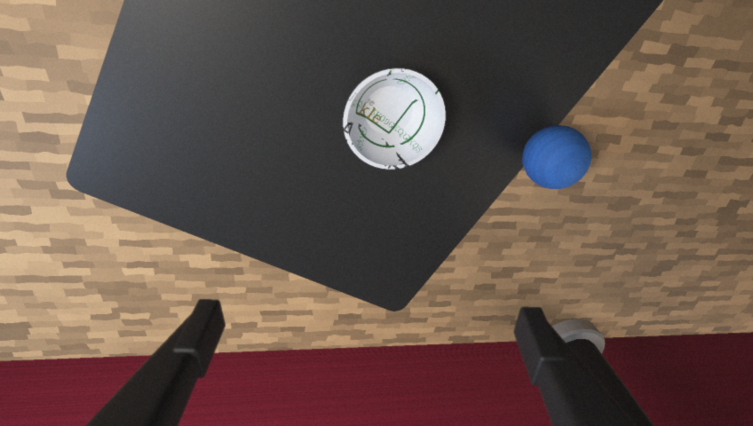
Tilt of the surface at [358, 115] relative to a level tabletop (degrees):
51°
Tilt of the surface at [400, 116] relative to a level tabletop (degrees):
0°
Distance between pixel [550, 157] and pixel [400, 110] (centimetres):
13.1 centimeters
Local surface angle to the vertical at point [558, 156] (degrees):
52°
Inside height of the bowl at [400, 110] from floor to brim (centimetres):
2.9 centimeters
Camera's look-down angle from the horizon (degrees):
58°
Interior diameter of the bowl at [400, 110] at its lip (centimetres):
7.6 centimeters
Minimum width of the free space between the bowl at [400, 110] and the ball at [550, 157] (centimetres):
8.4 centimeters
